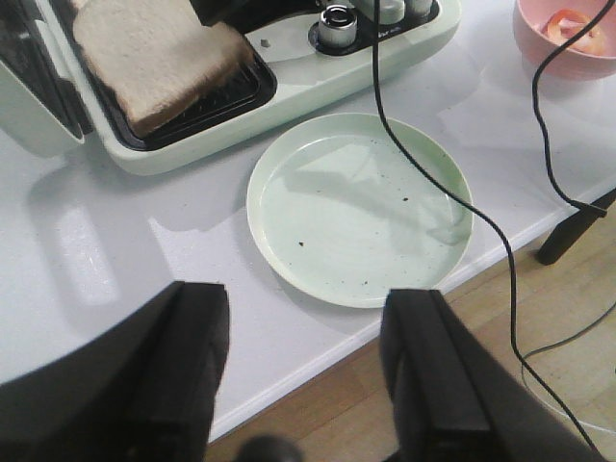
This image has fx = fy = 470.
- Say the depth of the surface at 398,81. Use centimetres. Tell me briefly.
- The surface at 398,81 appears at a camera distance of 48.3 centimetres.
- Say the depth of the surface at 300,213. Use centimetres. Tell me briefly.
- The surface at 300,213 appears at a camera distance of 39.8 centimetres.
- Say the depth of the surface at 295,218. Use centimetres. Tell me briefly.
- The surface at 295,218 appears at a camera distance of 39.6 centimetres.
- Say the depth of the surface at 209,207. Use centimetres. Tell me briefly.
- The surface at 209,207 appears at a camera distance of 40.6 centimetres.
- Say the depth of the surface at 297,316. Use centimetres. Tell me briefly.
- The surface at 297,316 appears at a camera distance of 36.0 centimetres.
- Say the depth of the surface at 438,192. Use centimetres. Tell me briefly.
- The surface at 438,192 appears at a camera distance of 41.1 centimetres.
